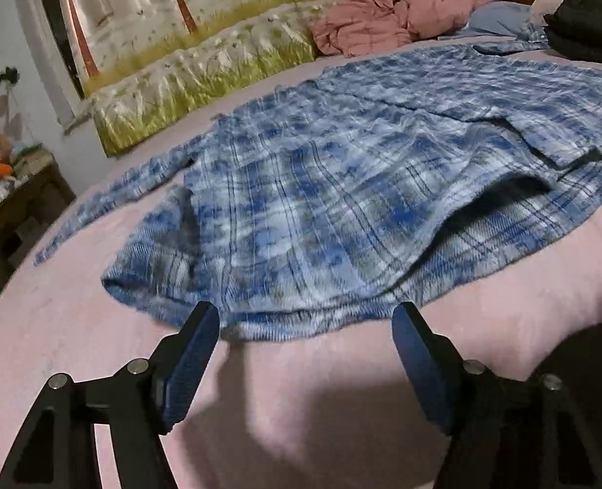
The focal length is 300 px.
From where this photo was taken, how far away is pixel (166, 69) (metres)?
1.143m
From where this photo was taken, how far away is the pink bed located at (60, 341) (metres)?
0.203m
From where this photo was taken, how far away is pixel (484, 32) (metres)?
0.681m
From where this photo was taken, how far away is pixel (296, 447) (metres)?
0.096m
